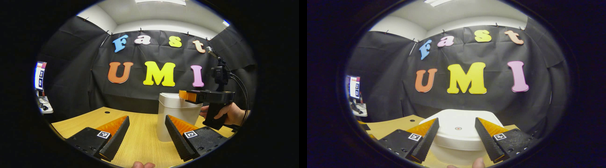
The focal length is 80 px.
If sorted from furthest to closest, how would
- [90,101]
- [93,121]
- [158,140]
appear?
[90,101], [93,121], [158,140]

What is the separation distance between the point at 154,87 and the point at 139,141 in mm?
586

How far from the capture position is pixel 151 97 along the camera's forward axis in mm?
741

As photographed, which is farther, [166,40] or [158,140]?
[166,40]

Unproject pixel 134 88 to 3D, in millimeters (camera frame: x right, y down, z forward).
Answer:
(-144, 26, 757)

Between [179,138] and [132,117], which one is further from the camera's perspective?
[132,117]

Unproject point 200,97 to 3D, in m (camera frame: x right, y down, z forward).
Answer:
(0.133, 0.034, 0.156)

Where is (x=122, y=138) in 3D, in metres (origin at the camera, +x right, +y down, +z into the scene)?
(-0.041, 0.094, 0.084)

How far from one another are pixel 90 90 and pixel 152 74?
2.496 ft

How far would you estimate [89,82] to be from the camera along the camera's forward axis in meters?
0.689

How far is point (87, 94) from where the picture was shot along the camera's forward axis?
0.641 m

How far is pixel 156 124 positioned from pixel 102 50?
1.176 meters

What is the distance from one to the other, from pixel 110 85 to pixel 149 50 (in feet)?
2.214

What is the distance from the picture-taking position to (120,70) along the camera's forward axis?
78.7cm

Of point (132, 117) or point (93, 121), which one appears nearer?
point (93, 121)

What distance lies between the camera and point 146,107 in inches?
27.88

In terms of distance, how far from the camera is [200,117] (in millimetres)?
544

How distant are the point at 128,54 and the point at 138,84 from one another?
0.443 meters

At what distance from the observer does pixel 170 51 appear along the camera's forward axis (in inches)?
32.28

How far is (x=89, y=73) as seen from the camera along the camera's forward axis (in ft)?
2.237

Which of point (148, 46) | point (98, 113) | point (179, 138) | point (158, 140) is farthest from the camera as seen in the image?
point (148, 46)

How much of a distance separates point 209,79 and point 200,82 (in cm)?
13.6

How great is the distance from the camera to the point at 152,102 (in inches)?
27.94
